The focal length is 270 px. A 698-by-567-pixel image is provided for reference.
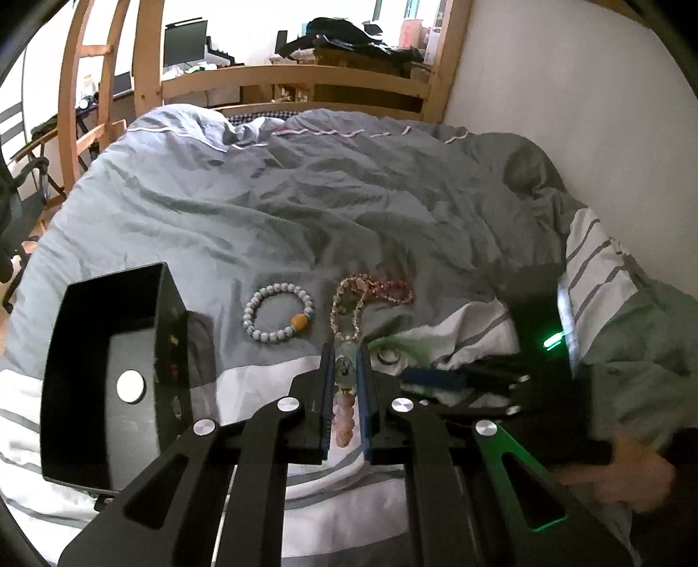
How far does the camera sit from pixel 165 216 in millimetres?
283

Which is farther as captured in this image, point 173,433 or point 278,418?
point 173,433

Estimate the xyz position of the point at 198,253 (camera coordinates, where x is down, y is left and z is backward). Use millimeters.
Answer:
(-42, 167, -269)

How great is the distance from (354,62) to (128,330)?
1064 mm

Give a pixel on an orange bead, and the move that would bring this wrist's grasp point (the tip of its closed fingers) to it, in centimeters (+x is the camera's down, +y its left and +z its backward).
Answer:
[299,322], offset (-0.6, 4.1, -10.4)

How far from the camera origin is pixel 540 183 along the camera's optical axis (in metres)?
0.486

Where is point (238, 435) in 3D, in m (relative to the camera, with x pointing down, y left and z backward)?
(0.045, 0.033, -0.069)

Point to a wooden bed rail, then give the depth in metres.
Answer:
(297,78), 0.677 metres

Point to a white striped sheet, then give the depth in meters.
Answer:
(349,502), 0.133 meters

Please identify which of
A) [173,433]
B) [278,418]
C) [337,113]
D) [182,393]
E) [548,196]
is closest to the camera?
[278,418]

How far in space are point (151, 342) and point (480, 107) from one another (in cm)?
117.2

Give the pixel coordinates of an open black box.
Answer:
(109, 384)

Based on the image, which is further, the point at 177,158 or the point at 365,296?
the point at 177,158

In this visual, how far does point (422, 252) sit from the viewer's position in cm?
30.6

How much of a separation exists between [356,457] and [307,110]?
97.2cm

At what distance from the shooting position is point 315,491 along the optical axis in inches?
5.53

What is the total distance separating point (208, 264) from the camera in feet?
0.868

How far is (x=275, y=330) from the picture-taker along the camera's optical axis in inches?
9.18

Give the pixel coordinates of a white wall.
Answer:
(567,87)

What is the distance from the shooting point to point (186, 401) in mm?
166

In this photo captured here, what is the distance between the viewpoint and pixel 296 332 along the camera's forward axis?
23.4cm

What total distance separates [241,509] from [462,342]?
249 mm

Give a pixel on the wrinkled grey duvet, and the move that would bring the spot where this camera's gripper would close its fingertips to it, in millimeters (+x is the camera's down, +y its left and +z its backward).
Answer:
[306, 210], offset (-134, 50, -190)
